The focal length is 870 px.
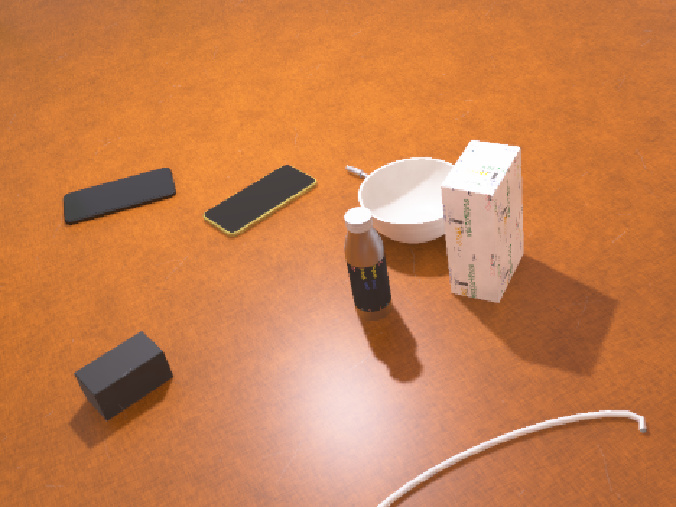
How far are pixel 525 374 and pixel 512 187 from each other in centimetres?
21.3

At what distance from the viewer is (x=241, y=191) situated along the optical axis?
1268mm

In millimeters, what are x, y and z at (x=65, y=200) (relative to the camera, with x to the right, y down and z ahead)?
(-397, -79, 1319)

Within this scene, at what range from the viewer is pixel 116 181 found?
1.338 metres

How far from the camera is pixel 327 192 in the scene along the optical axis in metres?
1.248

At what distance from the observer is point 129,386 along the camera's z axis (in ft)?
3.208

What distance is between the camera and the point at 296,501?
2.814 ft

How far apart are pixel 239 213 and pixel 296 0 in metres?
0.721

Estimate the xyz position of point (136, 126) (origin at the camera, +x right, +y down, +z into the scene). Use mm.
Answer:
(-331, -211, 1475)

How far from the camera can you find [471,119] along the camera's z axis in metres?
1.341

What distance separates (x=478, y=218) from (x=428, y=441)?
24.7 cm

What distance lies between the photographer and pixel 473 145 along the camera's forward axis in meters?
0.998

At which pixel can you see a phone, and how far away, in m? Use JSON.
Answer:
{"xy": [259, 200], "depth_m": 1.245}

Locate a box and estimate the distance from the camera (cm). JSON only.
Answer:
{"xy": [484, 220], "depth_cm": 94.8}

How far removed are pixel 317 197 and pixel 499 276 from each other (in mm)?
342

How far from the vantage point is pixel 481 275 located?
3.293 ft
